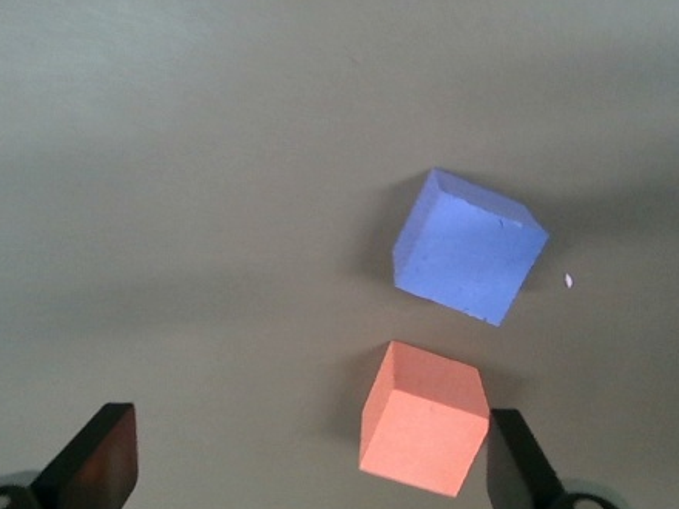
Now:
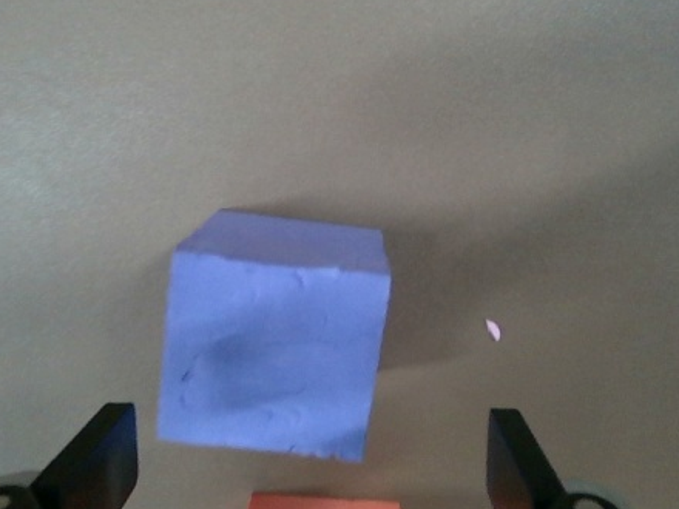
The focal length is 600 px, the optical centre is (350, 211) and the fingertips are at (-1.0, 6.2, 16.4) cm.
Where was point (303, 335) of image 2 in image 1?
[493, 252]
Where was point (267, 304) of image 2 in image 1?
[481, 231]
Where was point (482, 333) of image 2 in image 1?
[561, 281]
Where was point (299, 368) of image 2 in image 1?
[484, 269]
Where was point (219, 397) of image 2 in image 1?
[438, 273]
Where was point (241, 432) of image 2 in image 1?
[441, 295]
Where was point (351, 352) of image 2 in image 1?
[514, 267]
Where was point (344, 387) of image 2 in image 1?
[503, 285]
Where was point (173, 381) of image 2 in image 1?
[417, 258]
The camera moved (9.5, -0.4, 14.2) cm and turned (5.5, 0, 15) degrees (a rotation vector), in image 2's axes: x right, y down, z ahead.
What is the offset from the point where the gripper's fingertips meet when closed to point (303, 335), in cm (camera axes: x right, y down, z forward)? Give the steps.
In image 1: (493, 252)
Lens distortion: small
With the camera's turn undone = (493, 252) rotated by (-5.5, 0, -15) degrees = (507, 271)
Parallax in x = 507 - 303 = 204 px
Pixels from centre = 507 - 350 = 157 px
Depth = (focal length * move right - pixels from centre * move ahead) / parallax = (600 * 9.5 - 157 * 14.2) / 204 = (5700 - 2229.4) / 204 = 3470.6 / 204 = 17.0 cm
Right of the camera = (x - centre x) * depth / focal length = (303 - 350) * 17.0 / 600 = -1.3 cm
Down from the camera = (y - centre y) * depth / focal length = (335 - 211) * 17.0 / 600 = 3.5 cm
From the fingertips = (right, down, depth) - fingertips = (-1.3, 3.5, 17.0) - (-1.0, 6.2, 16.4) = (-0.3, -2.7, 0.6) cm
Would the fingertips close on that exact spot? no
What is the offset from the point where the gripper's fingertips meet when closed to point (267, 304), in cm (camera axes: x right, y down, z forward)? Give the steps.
In image 1: (481, 231)
Lens distortion: small
With the camera's turn undone = (481, 231) rotated by (-5.5, 0, -15) degrees = (490, 253)
Parallax in x = 490 - 267 = 223 px
Pixels from centre = 490 - 350 = 140 px
Depth = (focal length * move right - pixels from centre * move ahead) / parallax = (600 * 9.5 - 140 * 14.2) / 223 = (5700 - 1988) / 223 = 3712 / 223 = 16.6 cm
Right of the camera = (x - centre x) * depth / focal length = (267 - 350) * 16.6 / 600 = -2.3 cm
Down from the camera = (y - centre y) * depth / focal length = (304 - 211) * 16.6 / 600 = 2.6 cm
From the fingertips = (right, down, depth) - fingertips = (-2.3, 2.6, 16.6) - (-1.0, 6.2, 16.4) = (-1.3, -3.6, 0.2) cm
Would the fingertips close on that exact spot? no
